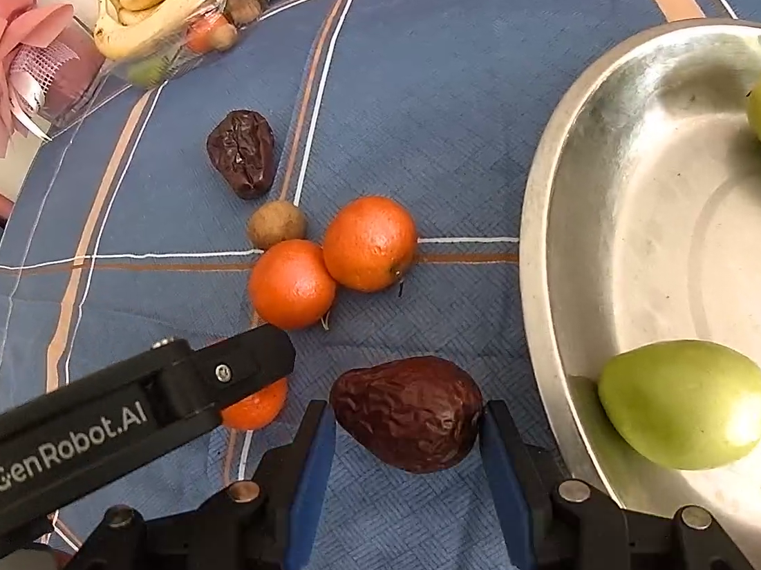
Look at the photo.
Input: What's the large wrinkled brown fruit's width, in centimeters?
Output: 3.9
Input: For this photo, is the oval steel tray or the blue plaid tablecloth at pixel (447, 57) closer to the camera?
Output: oval steel tray
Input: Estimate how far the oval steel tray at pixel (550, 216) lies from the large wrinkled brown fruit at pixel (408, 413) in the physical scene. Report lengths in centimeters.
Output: 7.1
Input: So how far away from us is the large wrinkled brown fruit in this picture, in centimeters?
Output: 10.6
